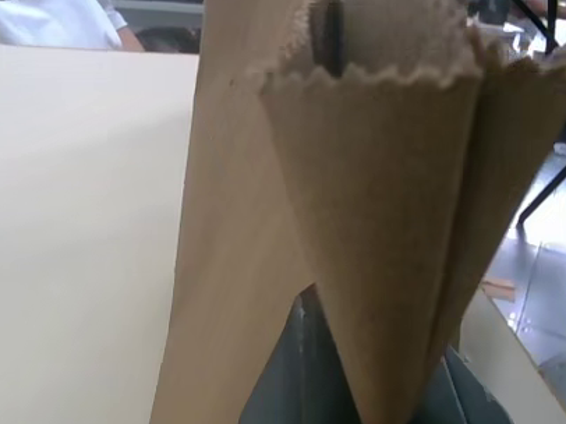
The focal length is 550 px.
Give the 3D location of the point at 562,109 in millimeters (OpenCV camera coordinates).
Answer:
(29, -11, 58)

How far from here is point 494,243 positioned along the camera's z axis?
64 mm

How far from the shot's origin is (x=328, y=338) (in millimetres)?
66

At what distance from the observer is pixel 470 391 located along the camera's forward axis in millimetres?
69

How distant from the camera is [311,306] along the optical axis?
0.248 ft

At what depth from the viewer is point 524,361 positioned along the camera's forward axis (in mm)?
231

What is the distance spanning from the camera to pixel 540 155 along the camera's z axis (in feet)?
0.200

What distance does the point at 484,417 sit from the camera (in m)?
0.066

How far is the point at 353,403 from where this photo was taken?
0.197 ft

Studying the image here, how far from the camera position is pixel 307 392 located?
6.2cm
